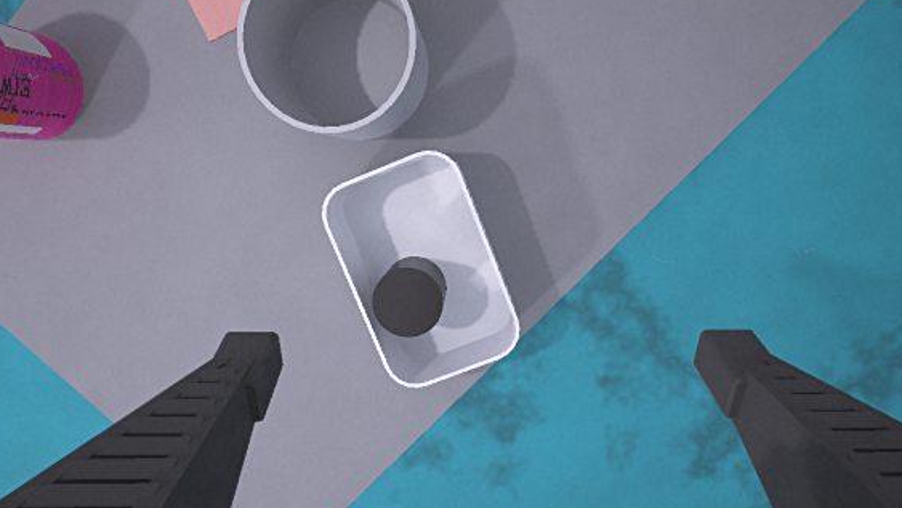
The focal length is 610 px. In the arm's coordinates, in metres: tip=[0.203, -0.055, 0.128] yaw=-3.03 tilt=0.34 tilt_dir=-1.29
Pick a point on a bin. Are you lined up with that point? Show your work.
Bin: at (436, 234)
Spot straight below the gripper: (479, 228)
Gap right in the image: about -0.027 m
Gap up in the image: about -0.009 m
Image right, in the arm's axes = (cos(yaw), sin(yaw)) = (cos(-3.03), sin(-3.03)) = (-0.994, -0.111)
Image up, in the arm's axes = (-sin(yaw), cos(yaw)) = (0.111, -0.994)
Move = gap right * image right + gap up * image up = -0.027 * (-0.994, -0.111) + (-0.009) * (0.111, -0.994) = (0.026, 0.012) m
New position = tip + move = (0.203, -0.055) + (0.026, 0.012) = (0.229, -0.043) m
Distance to move = sqrt(0.026^2 + 0.012^2) = 0.029 m
Lined up (within 0.02 m)? 0.029 >= 0.02, so no
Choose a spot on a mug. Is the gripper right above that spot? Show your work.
Mug: at (335, 36)
Spot straight below the gripper: (479, 228)
Gap right in the image: about -0.089 m
Gap up in the image: about 0.113 m
Image right, in the arm's axes = (cos(yaw), sin(yaw)) = (cos(-3.03), sin(-3.03)) = (-0.994, -0.111)
Image up, in the arm's axes = (-sin(yaw), cos(yaw)) = (0.111, -0.994)
Move = gap right * image right + gap up * image up = -0.089 * (-0.994, -0.111) + 0.113 * (0.111, -0.994) = (0.101, -0.102) m
New position = tip + move = (0.203, -0.055) + (0.101, -0.102) = (0.304, -0.157) m
Distance to move = sqrt(0.101^2 + (-0.102)^2) = 0.144 m
Lined up (within 0.02 m)? 0.144 >= 0.02, so no
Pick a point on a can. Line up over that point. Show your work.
Can: at (0, 80)
Spot straight below the gripper: (479, 228)
Gap right in the image: about -0.251 m
Gap up in the image: about 0.077 m
Image right, in the arm's axes = (cos(yaw), sin(yaw)) = (cos(-3.03), sin(-3.03)) = (-0.994, -0.111)
Image up, in the arm's axes = (-sin(yaw), cos(yaw)) = (0.111, -0.994)
Move = gap right * image right + gap up * image up = -0.251 * (-0.994, -0.111) + 0.077 * (0.111, -0.994) = (0.258, -0.049) m
New position = tip + move = (0.203, -0.055) + (0.258, -0.049) = (0.461, -0.104) m
Distance to move = sqrt(0.258^2 + (-0.049)^2) = 0.263 m
Lined up already (within 0.02 m)? 0.263 >= 0.02, so no
